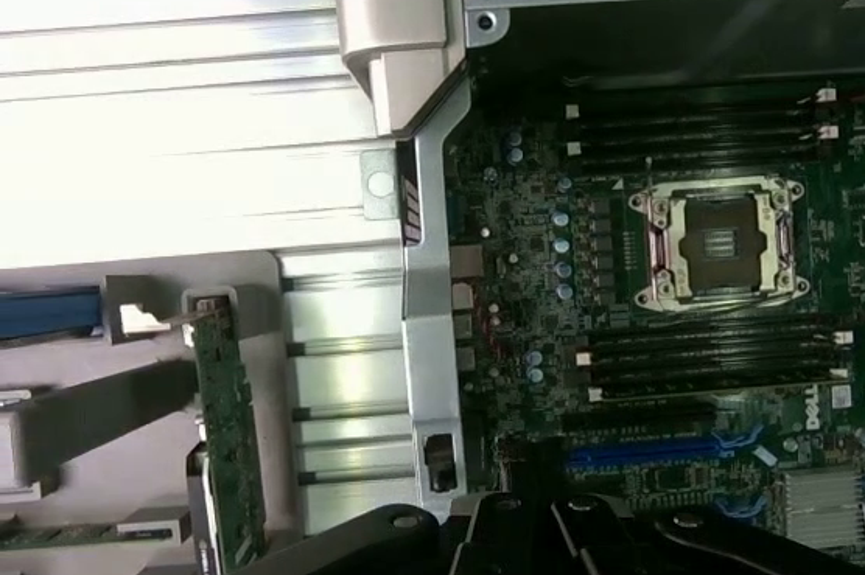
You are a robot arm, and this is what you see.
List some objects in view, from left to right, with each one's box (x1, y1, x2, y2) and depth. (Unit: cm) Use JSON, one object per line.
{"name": "blue plastic part", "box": [0, 286, 103, 340], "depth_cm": 27.6}
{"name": "green circuit board", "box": [0, 524, 171, 552], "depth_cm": 35.5}
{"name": "green circuit board", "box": [190, 298, 266, 575], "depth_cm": 31.1}
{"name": "blue plastic part", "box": [566, 426, 762, 468], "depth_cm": 35.2}
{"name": "blue plastic part", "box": [714, 496, 767, 521], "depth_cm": 35.2}
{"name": "silver heat sink", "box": [786, 466, 865, 550], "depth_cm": 35.6}

